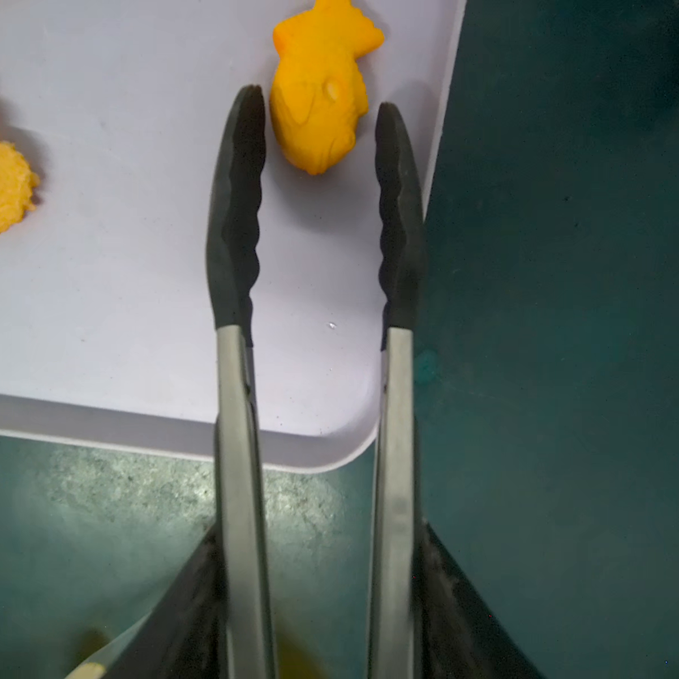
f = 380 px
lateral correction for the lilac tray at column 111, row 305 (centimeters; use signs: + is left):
9.0
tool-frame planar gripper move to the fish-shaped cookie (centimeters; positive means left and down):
(0.1, -9.6)
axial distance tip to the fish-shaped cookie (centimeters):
9.6
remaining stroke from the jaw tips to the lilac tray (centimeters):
8.9
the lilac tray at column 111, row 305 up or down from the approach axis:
up
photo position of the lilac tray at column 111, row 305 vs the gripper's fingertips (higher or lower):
higher
